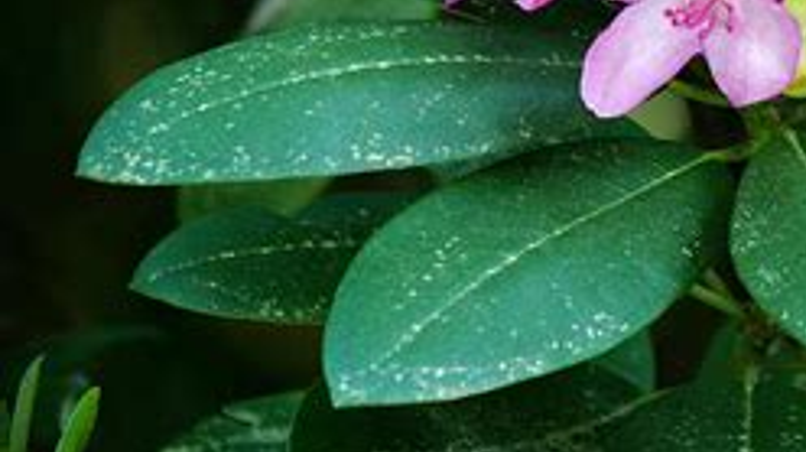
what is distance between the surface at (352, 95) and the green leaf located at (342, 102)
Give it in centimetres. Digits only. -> 0.3
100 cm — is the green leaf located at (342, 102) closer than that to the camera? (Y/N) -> Y.
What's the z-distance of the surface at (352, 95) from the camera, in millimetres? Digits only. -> 685
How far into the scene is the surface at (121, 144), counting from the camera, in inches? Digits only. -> 26.4
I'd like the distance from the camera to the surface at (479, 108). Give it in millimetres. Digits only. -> 695
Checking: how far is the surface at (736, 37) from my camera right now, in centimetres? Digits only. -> 68.7
